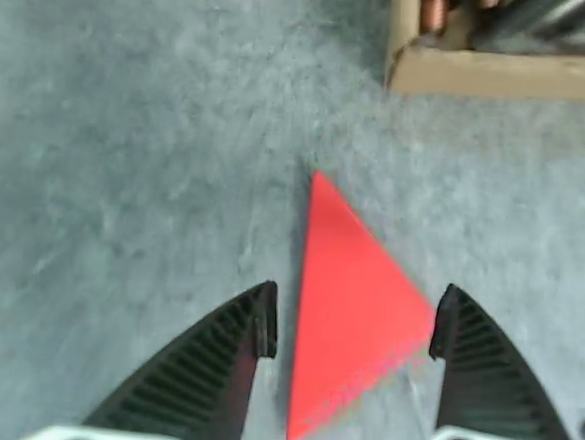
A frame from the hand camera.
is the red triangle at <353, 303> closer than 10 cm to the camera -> No.
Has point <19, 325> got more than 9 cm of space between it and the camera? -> Yes.
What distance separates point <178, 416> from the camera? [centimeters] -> Roughly 8.1 cm.
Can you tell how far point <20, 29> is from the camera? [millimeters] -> The depth is 192 mm.
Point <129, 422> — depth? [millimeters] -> Somewhere near 78 mm.
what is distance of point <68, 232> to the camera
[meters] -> Approximately 0.186 m.
